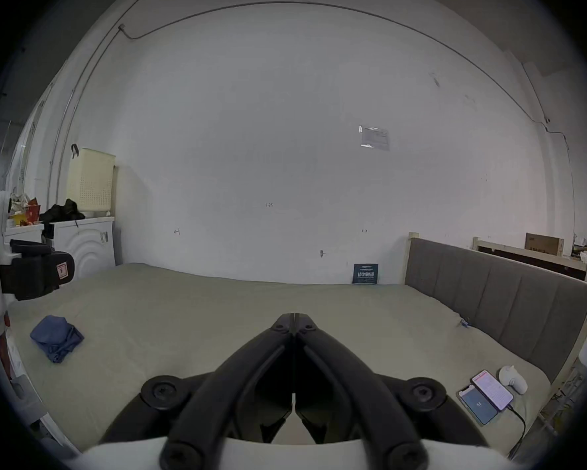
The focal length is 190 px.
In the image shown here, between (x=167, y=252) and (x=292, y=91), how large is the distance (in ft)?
4.63

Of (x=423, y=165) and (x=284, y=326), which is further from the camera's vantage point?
(x=423, y=165)

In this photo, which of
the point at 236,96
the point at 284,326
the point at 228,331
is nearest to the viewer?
the point at 284,326

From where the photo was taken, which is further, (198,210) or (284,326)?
(198,210)

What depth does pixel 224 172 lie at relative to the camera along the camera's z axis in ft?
3.58

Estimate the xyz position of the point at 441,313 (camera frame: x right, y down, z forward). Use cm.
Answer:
(63.1, 33.9, 59.6)

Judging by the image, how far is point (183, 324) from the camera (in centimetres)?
55.2

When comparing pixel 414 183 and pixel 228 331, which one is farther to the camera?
pixel 414 183

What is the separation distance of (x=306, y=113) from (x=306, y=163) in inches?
13.85

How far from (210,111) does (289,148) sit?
2.080ft

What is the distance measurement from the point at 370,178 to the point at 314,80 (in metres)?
0.80

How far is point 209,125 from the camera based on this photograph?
1.05m

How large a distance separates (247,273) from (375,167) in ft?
3.50

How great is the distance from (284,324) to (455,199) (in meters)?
1.70

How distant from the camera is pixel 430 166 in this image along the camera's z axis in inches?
43.27

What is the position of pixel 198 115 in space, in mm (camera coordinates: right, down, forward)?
(-673, -831, 1039)

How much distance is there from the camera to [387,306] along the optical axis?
2.524 feet

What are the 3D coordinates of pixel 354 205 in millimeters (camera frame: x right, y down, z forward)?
(377, -181, 1125)

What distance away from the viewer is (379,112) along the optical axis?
1.05 metres

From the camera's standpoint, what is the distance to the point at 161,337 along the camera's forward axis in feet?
1.49

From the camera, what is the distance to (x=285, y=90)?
1031 millimetres

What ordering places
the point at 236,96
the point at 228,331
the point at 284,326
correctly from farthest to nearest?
the point at 236,96, the point at 228,331, the point at 284,326

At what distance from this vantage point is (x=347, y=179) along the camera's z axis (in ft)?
3.63
